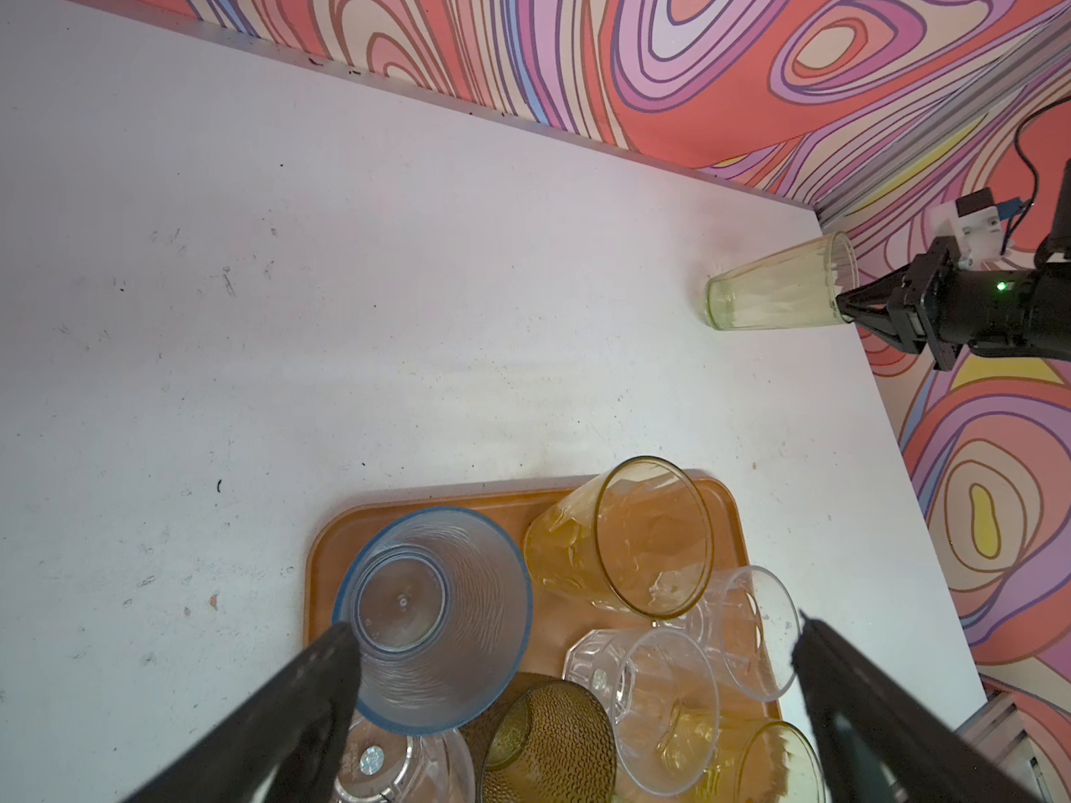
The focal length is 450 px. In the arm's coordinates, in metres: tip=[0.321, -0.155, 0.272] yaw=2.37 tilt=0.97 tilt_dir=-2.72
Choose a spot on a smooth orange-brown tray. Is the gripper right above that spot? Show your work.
Smooth orange-brown tray: at (561, 620)
Where the gripper would land: (392, 620)
Offset right in the image ~ 0.126 m
Offset up in the image ~ -0.005 m
Image right, in the arm's axes = (cos(yaw), sin(yaw)) = (cos(2.37), sin(2.37)) = (-0.717, 0.697)
Image up, in the arm's axes = (-sin(yaw), cos(yaw)) = (-0.697, -0.717)
Move = offset right * image right + offset up * image up = 0.126 * (-0.717, 0.697) + (-0.005) * (-0.697, -0.717) = (-0.087, 0.091) m
Goal = tip + move = (0.321, -0.155) + (-0.087, 0.091) = (0.234, -0.064) m
Length of the move = sqrt((-0.087)**2 + 0.091**2) = 0.126 m
Lined up (within 0.02 m)? 0.126 >= 0.02, so no
